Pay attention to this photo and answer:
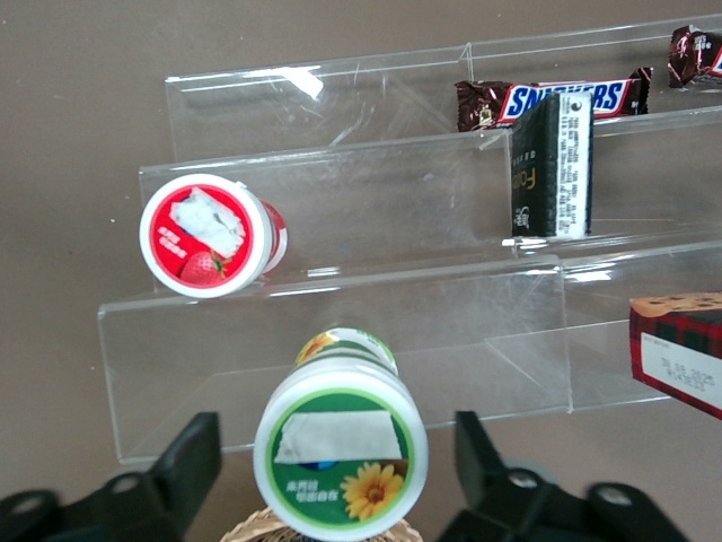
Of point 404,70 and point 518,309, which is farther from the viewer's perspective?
point 404,70

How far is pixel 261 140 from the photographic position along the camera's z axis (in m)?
0.35

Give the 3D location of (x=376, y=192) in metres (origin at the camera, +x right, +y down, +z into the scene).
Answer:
(0.008, -0.065, 0.356)

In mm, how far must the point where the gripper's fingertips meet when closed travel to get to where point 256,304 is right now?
82

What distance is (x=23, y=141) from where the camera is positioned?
1.140 ft

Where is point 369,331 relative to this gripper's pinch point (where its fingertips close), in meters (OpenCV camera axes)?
(0.011, -0.024, 0.062)

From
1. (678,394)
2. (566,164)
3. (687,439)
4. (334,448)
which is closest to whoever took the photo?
(334,448)

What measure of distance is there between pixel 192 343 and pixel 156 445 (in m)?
0.05

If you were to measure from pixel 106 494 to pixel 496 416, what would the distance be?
0.18 m

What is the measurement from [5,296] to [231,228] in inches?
11.52

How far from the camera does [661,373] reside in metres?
0.19

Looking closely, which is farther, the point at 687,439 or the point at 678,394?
the point at 687,439

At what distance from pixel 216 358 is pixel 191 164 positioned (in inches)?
7.31

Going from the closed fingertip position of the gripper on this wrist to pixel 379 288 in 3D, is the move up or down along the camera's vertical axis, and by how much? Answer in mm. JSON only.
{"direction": "up", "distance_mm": 45}

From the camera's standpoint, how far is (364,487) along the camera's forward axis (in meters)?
0.13

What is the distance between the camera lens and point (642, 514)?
8.6 centimetres

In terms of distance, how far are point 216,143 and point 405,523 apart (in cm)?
34.6

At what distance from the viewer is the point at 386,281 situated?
21.3 cm

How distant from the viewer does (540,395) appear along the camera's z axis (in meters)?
0.22

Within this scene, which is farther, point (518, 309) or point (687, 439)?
point (687, 439)

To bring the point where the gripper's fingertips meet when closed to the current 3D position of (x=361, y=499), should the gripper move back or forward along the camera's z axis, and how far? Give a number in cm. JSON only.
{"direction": "back", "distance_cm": 2.3}

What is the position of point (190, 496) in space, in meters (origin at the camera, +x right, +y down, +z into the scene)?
(-0.048, 0.061, 0.118)

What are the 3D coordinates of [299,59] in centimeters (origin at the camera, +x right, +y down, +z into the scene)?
(-5.4, -17.2, 35.1)

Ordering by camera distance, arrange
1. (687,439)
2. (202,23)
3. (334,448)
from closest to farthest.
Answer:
(334,448), (202,23), (687,439)

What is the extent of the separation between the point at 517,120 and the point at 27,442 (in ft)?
1.47

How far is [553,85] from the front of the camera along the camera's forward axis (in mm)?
311

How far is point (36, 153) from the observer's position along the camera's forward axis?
34.8 cm
